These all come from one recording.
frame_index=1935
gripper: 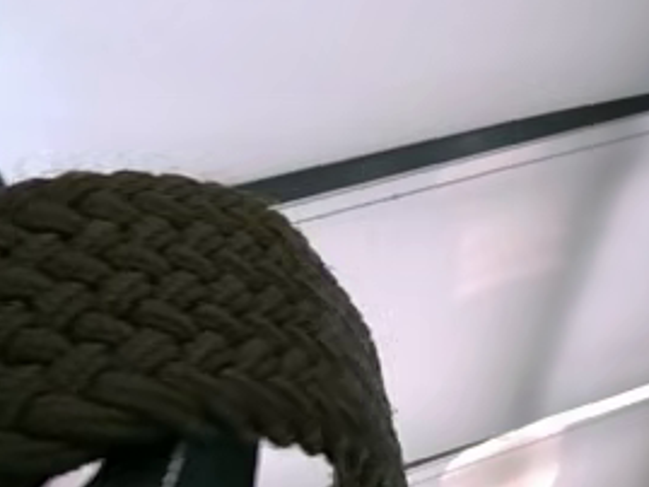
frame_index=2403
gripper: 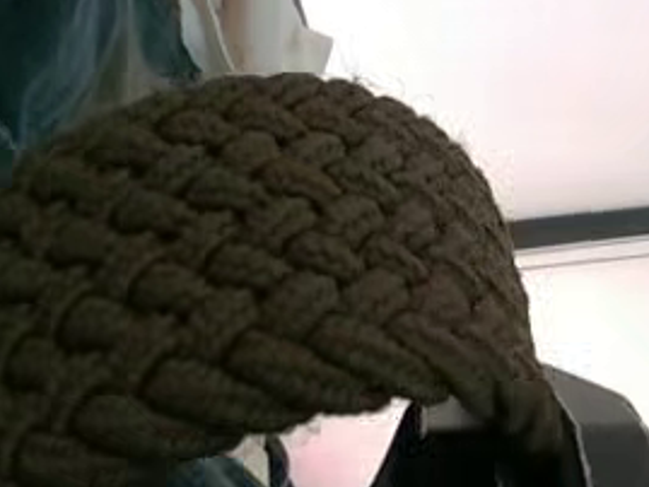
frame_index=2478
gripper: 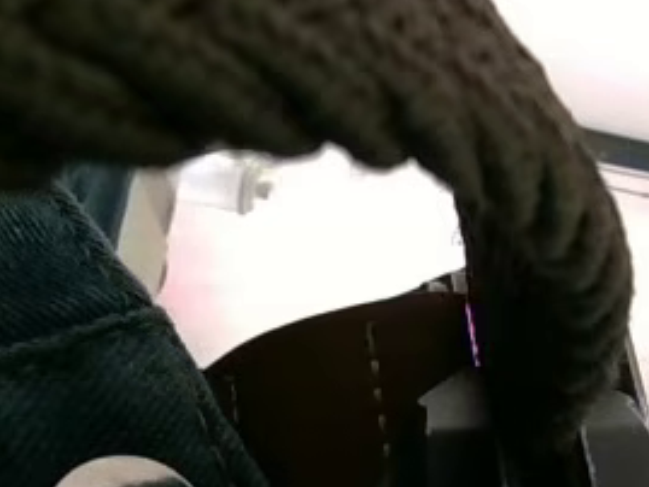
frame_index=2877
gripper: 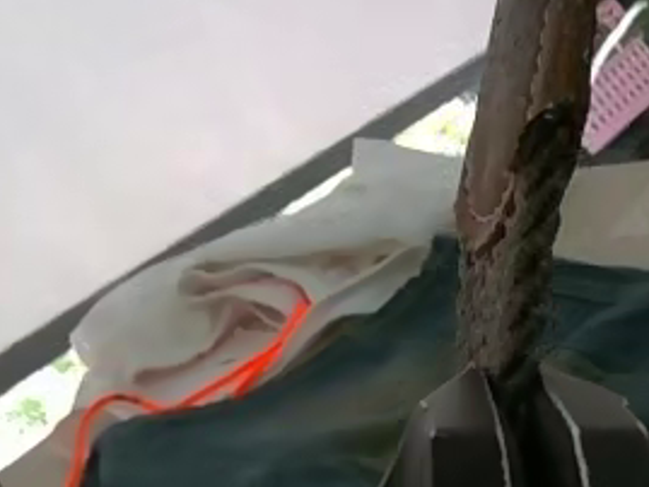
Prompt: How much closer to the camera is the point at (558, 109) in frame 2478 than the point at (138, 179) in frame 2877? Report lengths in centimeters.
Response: 81.8 centimetres.

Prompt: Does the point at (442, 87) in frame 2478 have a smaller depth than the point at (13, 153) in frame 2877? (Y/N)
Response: Y.

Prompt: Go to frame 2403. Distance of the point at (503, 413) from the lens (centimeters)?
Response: Approximately 7.3 centimetres.

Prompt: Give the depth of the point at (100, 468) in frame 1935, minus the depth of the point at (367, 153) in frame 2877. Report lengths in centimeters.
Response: -60.2 centimetres.

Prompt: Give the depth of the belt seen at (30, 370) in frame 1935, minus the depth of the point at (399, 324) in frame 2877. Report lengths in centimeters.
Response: -43.1 centimetres.

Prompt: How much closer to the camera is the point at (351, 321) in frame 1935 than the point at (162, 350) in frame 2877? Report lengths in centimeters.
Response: 48.7 centimetres.

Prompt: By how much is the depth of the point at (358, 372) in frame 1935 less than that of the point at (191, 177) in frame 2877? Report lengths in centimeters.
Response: 82.9 centimetres.

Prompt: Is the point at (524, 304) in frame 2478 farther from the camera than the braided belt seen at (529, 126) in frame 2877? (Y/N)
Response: N.

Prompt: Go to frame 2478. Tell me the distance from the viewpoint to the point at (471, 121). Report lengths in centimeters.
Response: Approximately 6.5 centimetres.

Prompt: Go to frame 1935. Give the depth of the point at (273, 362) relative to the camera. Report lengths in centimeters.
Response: Approximately 8.2 centimetres.

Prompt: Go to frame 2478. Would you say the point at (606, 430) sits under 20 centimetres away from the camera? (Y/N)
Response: Y.

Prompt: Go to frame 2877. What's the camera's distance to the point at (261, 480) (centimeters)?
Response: Approximately 35.3 centimetres.

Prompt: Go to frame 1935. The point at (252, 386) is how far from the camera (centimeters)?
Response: Approximately 7.9 centimetres.

